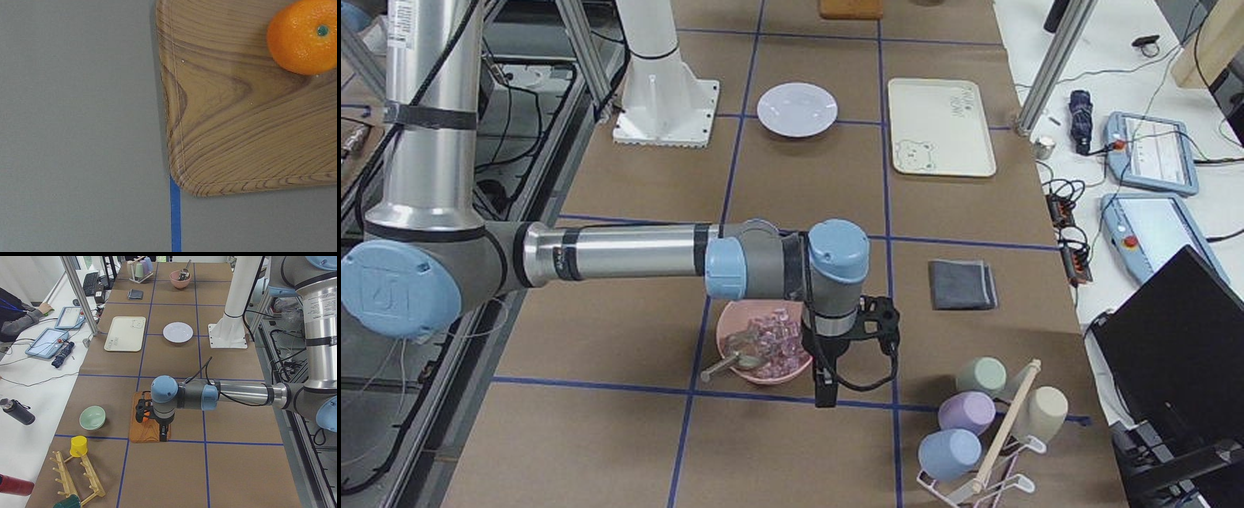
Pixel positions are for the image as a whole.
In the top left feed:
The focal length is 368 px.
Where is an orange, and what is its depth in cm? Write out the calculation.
Location: (310, 36)
Opposite edges: (292, 4), (330, 69)
Size in the image = √((330 − 292)² + (69 − 4)²) = 75 px
Real size ≈ 6.6 cm
Depth = focal length × real size / size in the image = 368 × 6.6 / 75 = 32.4 cm
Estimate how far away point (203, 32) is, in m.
0.360
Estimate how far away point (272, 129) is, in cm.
35.9
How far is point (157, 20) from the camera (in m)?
0.363
